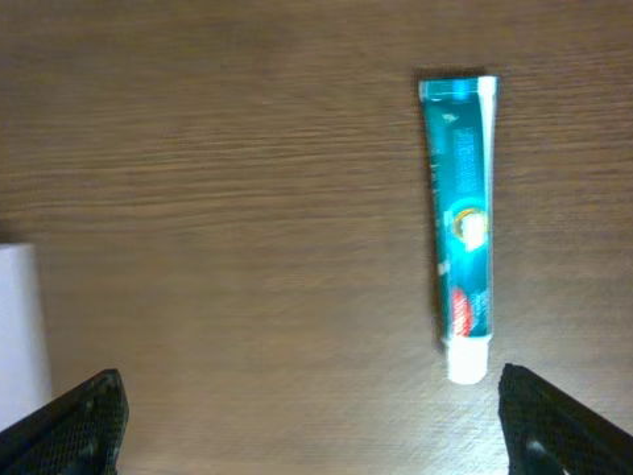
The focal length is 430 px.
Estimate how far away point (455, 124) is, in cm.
20.1
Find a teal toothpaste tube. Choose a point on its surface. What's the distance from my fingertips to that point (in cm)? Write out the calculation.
Where the fingertips would meet: at (300, 393), depth ≈ 9.5 cm
Teal toothpaste tube: at (458, 99), depth ≈ 20.1 cm
Ahead = object depth - fingertip depth = 20.1 - 9.5 = 10.6 cm
Right of the fingertips ≈ 7.5 cm
Down from the fingertips ≈ -9.9 cm
Straight-line distance = sqrt(ahead^2 + right^2 + down^2) = sqrt(10.6^2 + 7.5^2 + (-9.9)^2) = 16.3 cm
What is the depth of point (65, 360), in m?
0.25
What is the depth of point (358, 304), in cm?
23.0
